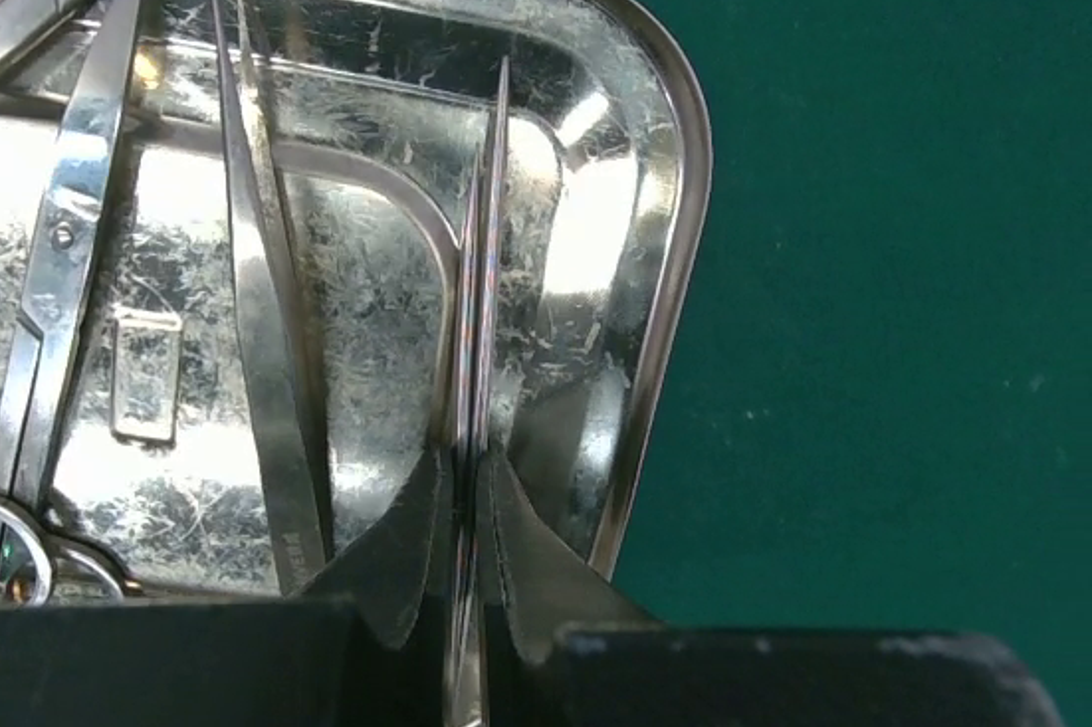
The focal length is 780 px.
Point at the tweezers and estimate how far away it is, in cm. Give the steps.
Position in the image: (270, 321)
Opposite edges: (235, 288), (296, 278)
Span in pixels = sqrt((296 - 235)^2 + (288 - 278)^2) = 62 px
Actual span ≈ 1.1 cm
Depth = focal length * actual span / span in pixels = 780 * 1.1 / 62 = 13.8 cm
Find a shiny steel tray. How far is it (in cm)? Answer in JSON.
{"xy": [389, 24], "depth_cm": 12.8}
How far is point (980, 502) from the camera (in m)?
0.161
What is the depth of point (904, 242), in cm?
14.6
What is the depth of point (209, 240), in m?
0.139
